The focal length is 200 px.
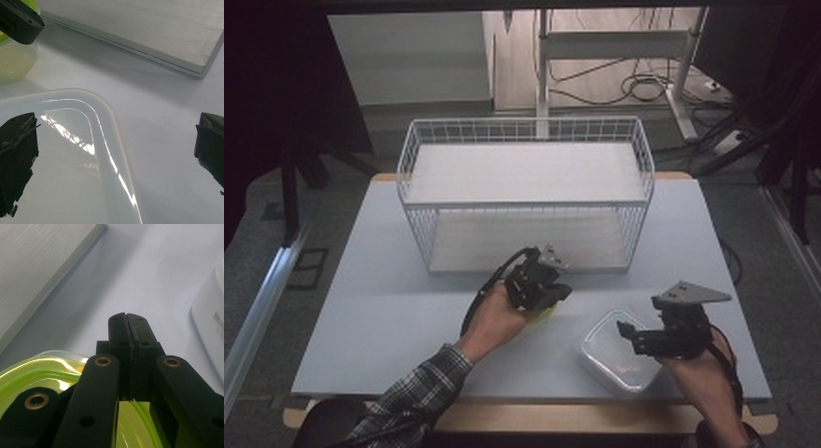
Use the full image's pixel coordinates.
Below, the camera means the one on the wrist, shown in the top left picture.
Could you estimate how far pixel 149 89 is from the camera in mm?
208

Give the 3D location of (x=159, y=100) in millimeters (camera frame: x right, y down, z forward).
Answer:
(45, -11, 200)

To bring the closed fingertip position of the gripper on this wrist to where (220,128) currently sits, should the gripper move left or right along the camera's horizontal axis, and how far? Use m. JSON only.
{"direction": "right", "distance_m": 0.040}

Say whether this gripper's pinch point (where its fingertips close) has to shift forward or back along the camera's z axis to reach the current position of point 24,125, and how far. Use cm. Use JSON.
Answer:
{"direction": "back", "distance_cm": 3.2}

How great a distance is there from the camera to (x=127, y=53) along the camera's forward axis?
0.778ft

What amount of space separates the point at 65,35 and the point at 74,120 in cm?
12.9

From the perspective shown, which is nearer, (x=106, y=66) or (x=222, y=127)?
(x=222, y=127)

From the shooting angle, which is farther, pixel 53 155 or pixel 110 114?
pixel 110 114

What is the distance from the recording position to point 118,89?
0.209 m

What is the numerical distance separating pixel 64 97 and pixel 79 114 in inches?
1.07

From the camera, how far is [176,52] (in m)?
0.214

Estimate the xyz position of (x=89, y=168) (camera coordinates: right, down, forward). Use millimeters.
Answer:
(-18, 46, 165)

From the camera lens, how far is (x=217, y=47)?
20.2 cm

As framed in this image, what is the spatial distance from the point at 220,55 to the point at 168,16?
0.252 feet

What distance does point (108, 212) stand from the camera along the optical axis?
0.484 feet

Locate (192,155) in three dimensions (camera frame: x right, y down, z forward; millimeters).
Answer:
(65, 35, 170)

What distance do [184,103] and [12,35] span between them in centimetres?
16.2

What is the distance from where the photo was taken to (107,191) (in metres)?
0.155

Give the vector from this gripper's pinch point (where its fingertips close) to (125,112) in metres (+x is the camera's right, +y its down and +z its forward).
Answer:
(0.011, -0.006, 0.081)

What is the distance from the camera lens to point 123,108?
0.196 m

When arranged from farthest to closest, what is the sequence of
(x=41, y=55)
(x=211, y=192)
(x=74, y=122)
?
1. (x=41, y=55)
2. (x=74, y=122)
3. (x=211, y=192)

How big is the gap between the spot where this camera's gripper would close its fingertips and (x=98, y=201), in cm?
7.3

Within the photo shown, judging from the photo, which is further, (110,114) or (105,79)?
(105,79)

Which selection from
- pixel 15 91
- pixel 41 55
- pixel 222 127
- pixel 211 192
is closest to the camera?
pixel 222 127

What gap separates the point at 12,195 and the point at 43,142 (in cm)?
10.9

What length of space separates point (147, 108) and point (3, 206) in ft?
0.497

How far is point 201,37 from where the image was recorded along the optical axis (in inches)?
8.93
